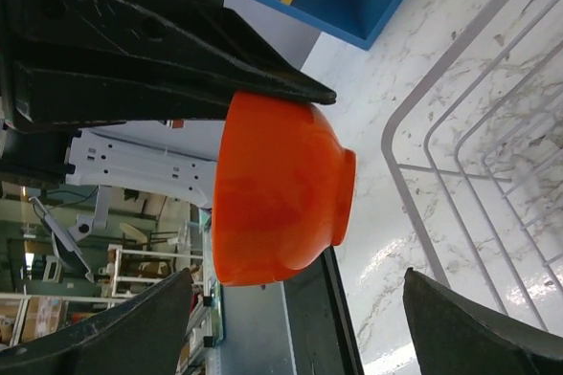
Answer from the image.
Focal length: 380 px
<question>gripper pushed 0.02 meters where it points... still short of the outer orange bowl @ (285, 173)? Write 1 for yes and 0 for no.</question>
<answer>1</answer>
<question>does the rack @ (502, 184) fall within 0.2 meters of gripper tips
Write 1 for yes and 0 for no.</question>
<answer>0</answer>
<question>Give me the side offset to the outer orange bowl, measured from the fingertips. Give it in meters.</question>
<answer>left by 0.005</answer>
